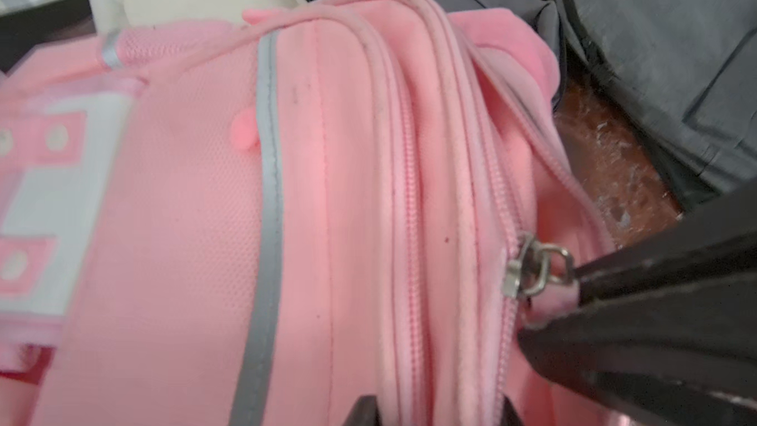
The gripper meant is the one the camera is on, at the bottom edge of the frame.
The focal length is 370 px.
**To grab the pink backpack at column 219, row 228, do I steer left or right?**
left

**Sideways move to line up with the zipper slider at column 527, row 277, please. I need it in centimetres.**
right: 1.9 centimetres

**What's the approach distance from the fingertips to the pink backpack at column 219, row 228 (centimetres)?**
5.1 centimetres

